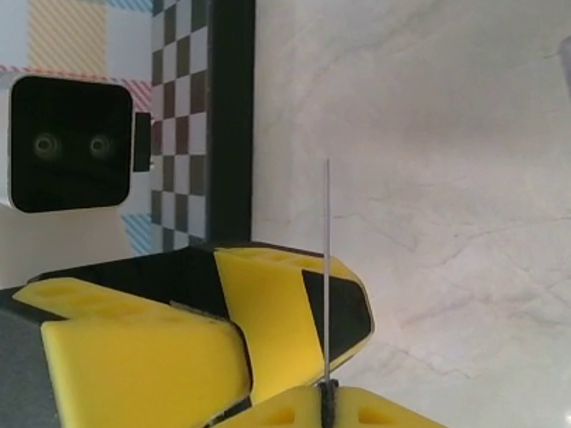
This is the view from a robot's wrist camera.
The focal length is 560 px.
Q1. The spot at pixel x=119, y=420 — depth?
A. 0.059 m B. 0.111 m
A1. B

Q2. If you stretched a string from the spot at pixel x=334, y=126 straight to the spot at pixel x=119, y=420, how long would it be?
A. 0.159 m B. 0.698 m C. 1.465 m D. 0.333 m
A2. D

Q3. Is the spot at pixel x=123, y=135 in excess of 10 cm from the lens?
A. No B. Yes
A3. B

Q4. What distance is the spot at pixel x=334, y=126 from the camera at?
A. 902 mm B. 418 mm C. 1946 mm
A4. B

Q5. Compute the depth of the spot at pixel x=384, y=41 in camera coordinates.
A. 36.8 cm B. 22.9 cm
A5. A

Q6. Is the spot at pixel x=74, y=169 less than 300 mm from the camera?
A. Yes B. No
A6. A

